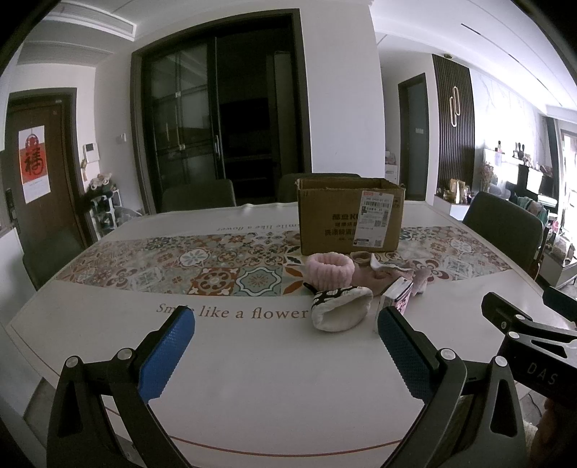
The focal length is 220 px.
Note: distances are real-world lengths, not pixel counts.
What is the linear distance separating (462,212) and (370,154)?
153.8cm

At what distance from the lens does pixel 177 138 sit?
164.2 cm

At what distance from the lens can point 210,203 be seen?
37.61 inches

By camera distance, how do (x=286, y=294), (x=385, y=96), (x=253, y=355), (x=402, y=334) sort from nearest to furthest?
(x=402, y=334) → (x=253, y=355) → (x=286, y=294) → (x=385, y=96)

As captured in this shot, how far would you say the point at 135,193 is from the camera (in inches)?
68.42

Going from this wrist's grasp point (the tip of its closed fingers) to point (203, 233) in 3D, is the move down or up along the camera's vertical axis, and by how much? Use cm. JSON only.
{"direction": "up", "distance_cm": 7.0}

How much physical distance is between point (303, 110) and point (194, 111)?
3.061 ft

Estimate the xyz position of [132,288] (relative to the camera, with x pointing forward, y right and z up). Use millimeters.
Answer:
(411, -349, -100)

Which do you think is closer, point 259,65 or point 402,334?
point 402,334

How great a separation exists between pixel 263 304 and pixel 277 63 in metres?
1.927

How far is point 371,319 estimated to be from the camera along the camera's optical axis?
0.312 metres

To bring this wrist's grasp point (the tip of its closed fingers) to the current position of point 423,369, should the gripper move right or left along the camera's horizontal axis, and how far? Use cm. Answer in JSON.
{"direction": "right", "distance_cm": 5.1}

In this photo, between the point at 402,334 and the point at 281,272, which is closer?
the point at 402,334

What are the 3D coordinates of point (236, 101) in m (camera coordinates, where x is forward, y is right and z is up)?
(1.539, -0.417, 1.201)

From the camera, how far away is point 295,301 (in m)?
0.369

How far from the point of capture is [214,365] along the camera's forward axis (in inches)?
9.97

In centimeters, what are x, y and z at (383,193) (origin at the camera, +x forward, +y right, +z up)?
(42.4, 20.5, 10.9)

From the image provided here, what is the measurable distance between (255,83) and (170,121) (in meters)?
0.816

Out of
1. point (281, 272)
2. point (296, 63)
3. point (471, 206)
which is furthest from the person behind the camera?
point (296, 63)

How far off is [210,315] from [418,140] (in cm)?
359.6

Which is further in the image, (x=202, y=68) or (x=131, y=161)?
(x=131, y=161)

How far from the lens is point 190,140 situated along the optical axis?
165.6cm

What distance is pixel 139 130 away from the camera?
59.46 inches

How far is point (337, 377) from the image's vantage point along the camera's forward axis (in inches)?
9.05

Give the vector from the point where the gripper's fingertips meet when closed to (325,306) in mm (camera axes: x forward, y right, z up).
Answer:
(159, 53, -49)

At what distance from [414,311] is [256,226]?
51.5 centimetres

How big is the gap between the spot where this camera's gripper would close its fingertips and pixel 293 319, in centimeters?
21.6
